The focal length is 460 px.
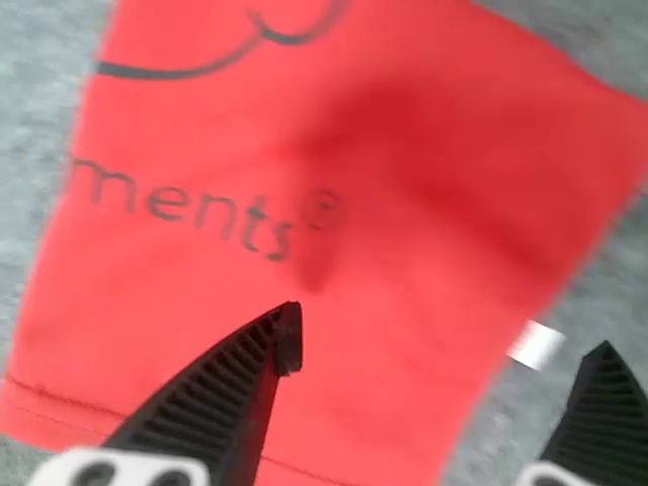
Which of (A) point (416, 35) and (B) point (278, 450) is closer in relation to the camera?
(A) point (416, 35)

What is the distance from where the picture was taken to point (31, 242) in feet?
0.556

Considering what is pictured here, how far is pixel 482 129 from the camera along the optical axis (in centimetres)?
14.3

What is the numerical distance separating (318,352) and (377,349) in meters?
0.022

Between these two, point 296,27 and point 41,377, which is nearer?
point 296,27

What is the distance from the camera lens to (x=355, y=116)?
0.480ft

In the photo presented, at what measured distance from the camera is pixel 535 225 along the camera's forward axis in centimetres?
14.9

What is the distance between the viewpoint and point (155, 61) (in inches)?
5.83

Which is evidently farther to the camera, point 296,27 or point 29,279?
point 29,279

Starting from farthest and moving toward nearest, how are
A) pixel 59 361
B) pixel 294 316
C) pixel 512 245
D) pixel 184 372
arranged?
pixel 59 361 → pixel 512 245 → pixel 294 316 → pixel 184 372

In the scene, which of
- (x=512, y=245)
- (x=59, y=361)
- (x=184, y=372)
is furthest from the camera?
(x=59, y=361)

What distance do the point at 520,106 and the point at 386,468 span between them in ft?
0.462

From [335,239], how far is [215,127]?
0.055 metres

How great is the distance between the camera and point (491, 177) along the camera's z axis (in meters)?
0.147

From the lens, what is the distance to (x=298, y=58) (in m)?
0.143

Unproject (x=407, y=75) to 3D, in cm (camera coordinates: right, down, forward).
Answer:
(2.3, -5.2, 14.1)

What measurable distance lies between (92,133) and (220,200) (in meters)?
0.049

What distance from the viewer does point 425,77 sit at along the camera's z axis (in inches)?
5.55

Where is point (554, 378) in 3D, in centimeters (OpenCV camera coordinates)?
(7.7, 4.7, 16.1)

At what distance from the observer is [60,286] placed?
0.173 m

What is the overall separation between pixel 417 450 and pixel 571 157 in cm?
11.9

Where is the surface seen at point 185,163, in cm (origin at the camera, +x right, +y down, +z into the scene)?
(-5.1, -2.7, 15.6)

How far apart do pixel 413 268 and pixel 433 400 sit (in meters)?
0.052
